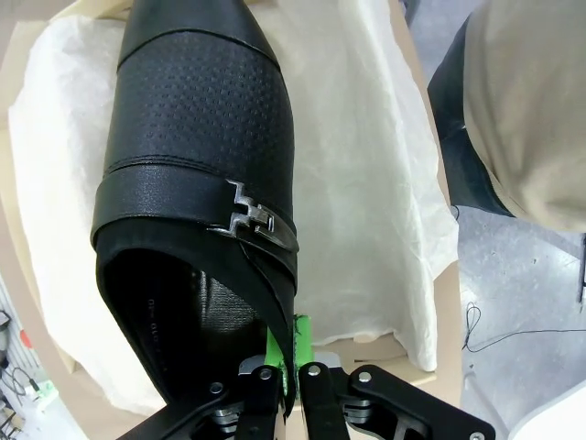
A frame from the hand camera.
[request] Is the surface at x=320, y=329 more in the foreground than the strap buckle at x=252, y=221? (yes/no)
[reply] No
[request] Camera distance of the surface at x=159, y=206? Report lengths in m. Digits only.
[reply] 0.099
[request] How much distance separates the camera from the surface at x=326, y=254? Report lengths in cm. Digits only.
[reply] 32.0
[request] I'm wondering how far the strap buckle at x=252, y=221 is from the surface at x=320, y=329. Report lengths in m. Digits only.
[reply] 0.223
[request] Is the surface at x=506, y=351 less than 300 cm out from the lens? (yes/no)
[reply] Yes
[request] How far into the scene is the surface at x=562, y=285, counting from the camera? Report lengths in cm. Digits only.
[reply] 119.2
